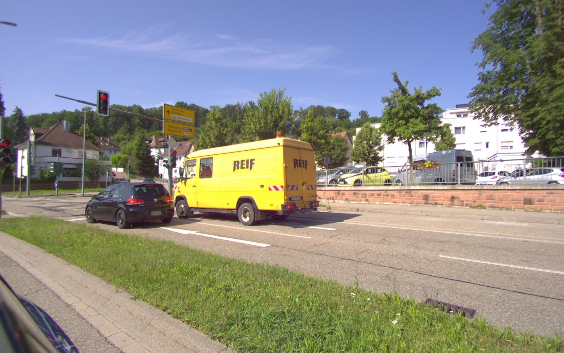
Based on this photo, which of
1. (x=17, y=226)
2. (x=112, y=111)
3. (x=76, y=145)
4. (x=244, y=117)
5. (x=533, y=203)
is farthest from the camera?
(x=76, y=145)

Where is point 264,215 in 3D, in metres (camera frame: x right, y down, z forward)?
(-0.42, 1.30, 9.72)

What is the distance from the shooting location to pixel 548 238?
6.98 m

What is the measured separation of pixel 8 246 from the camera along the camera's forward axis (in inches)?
268

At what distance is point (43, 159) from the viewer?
1874 inches

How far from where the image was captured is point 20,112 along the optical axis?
7036 cm

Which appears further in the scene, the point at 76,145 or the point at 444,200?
the point at 76,145

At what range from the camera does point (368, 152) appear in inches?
1561

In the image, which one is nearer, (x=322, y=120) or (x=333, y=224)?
(x=333, y=224)

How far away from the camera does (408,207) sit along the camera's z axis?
13820 mm

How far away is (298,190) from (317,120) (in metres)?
19.3

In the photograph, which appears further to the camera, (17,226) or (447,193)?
(447,193)

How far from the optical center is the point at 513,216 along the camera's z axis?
33.0ft

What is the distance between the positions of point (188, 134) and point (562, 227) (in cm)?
1895

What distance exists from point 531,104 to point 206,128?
30212 millimetres

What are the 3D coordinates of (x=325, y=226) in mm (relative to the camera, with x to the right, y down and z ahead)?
(1559, 1602, 9583)

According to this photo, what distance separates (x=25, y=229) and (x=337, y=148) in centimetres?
4654

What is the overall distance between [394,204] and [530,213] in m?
5.36

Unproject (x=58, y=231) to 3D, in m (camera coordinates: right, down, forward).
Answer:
(-5.85, 1.44, 7.83)

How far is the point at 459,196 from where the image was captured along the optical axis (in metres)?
13.1

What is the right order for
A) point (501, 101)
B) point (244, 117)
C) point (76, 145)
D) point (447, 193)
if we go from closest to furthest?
point (447, 193), point (244, 117), point (501, 101), point (76, 145)

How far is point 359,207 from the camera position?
46.8 feet

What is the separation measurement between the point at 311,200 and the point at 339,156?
42.0 meters
